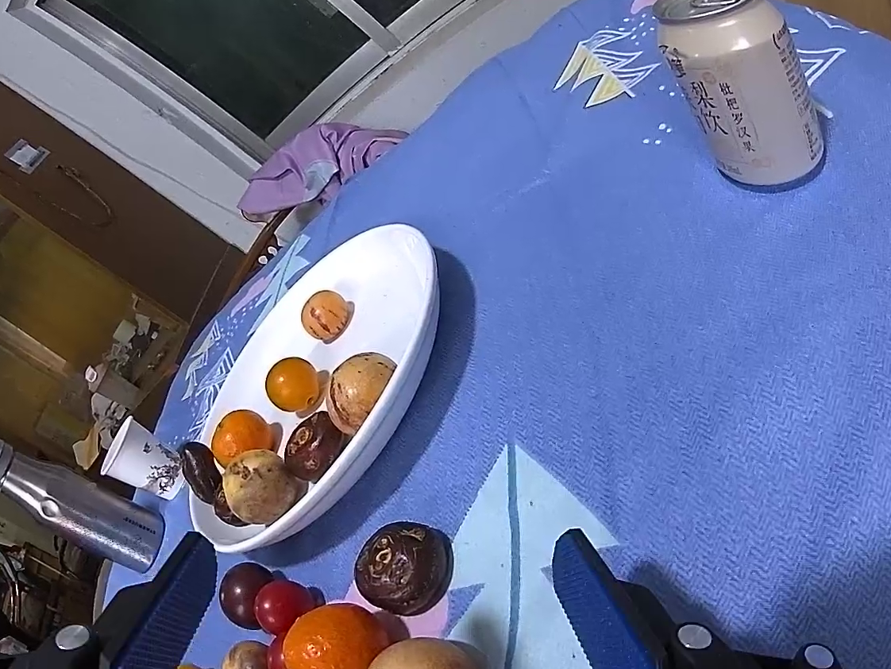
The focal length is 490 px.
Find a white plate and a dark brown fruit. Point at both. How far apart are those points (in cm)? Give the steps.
White plate: pixel (385, 271), depth ≈ 34.7 cm
Dark brown fruit: pixel (403, 561), depth ≈ 19.2 cm
Offset in the image plane ≈ 16.1 cm
Depth offset = 34.7 - 19.2 = 15.5 cm
Total distance = sqrt(offset in the image plane^2 + depth offset^2) = sqrt(16.1^2 + 15.5^2) = 22.3 cm
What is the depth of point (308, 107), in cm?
128.9
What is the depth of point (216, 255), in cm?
144.1
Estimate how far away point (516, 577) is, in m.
0.174
